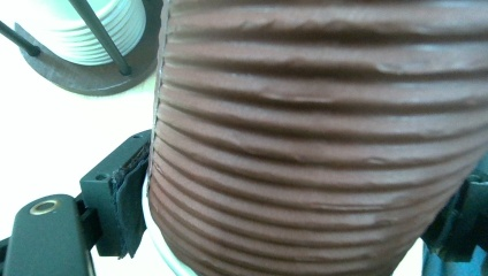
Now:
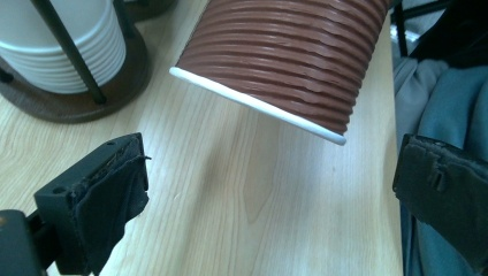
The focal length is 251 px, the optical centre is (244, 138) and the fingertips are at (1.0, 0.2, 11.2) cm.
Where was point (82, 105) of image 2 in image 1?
[109, 76]
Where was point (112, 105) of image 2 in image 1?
[137, 75]
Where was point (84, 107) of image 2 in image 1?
[111, 79]
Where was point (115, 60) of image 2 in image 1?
[136, 29]
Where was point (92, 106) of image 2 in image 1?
[119, 77]
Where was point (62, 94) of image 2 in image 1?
[89, 66]
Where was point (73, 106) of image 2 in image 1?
[100, 78]
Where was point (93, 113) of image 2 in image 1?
[120, 84]
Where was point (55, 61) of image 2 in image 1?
[80, 35]
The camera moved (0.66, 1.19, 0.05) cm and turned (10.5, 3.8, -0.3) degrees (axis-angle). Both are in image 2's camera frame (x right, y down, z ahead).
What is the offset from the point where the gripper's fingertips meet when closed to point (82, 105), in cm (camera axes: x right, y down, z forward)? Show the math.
Same point in image 1: (109, 76)
Lens distortion: small
Without the rotation = (109, 76) rotated by (-10.5, -3.8, 0.3) degrees = (91, 121)
Parallax in y = 121 - 105 = 16 px
Pixels from centre = 121 - 138 = -17 px
Depth = (focal length * move down - pixels from centre * move ahead) / parallax = (251 * 1.19 - (-17) * 0.05) / 16 = (298.69 - (-0.85)) / 16 = 299.54 / 16 = 18.7 cm
Right of the camera = (x - centre x) * depth / focal length = (82 - 244) * 18.7 / 251 = -12.1 cm
Down from the camera = (y - centre y) * depth / focal length = (105 - 138) * 18.7 / 251 = -2.5 cm
From the fingertips = (right, down, depth) - fingertips = (-12.1, -2.5, 18.7) - (1.0, 0.2, 11.2) = (-13.1, -2.7, 7.5) cm
Between the fingers? no
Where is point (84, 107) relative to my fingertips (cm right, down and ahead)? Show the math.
Same point in image 1: (111, 79)
Lens distortion: small
Without the rotation = (111, 79) rotated by (-10.5, -3.8, 0.3) degrees = (93, 124)
Parallax in y = 124 - 107 = 17 px
Pixels from centre = 124 - 138 = -14 px
Depth = (focal length * move down - pixels from centre * move ahead) / parallax = (251 * 1.19 - (-14) * 0.05) / 17 = (298.69 - (-0.7)) / 17 = 299.39 / 17 = 17.6 cm
Right of the camera = (x - centre x) * depth / focal length = (84 - 244) * 17.6 / 251 = -11.2 cm
Down from the camera = (y - centre y) * depth / focal length = (107 - 138) * 17.6 / 251 = -2.2 cm
From the fingertips = (right, down, depth) - fingertips = (-11.2, -2.2, 17.6) - (1.0, 0.2, 11.2) = (-12.2, -2.4, 6.4) cm
Between the fingers? no
